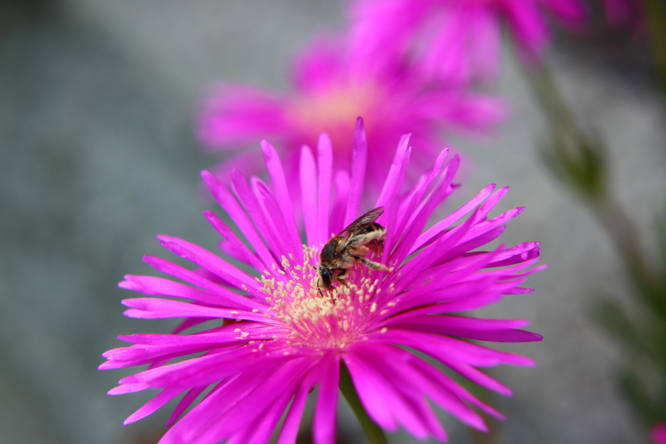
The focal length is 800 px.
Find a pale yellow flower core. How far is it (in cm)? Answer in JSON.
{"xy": [321, 303], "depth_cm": 8.9}
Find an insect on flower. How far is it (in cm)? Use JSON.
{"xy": [352, 249], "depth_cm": 8.2}
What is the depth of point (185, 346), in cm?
7.8
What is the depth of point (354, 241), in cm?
8.2
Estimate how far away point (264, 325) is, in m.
0.088
